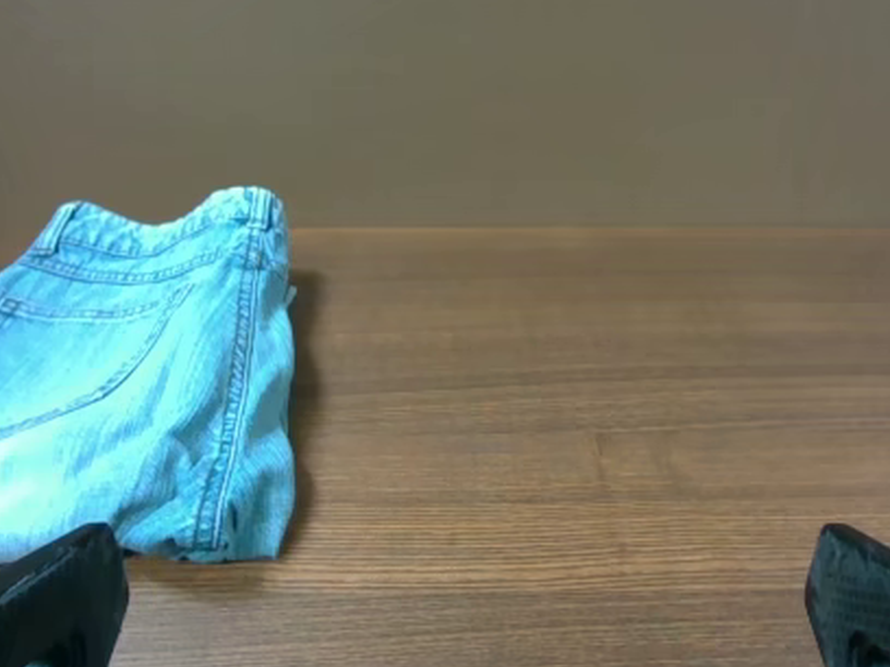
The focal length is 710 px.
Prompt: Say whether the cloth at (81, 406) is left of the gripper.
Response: yes

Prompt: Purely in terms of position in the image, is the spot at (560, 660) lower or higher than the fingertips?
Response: lower

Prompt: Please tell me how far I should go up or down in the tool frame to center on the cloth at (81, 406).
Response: 12 centimeters down

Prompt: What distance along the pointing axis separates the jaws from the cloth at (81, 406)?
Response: ~22 centimeters

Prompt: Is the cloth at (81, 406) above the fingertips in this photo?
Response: yes

